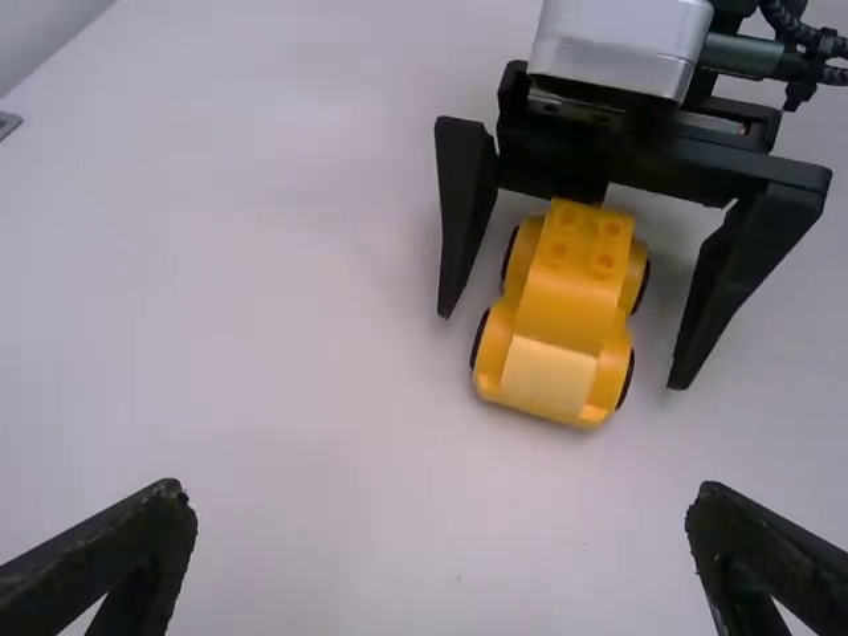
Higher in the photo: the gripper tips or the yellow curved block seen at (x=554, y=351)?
the yellow curved block seen at (x=554, y=351)

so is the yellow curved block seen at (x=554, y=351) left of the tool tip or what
no

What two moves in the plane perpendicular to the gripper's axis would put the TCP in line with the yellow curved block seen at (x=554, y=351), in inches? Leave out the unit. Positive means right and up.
1.7, -0.8

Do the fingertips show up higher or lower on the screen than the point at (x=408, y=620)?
higher

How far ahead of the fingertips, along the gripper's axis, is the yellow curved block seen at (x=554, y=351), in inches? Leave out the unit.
3.8

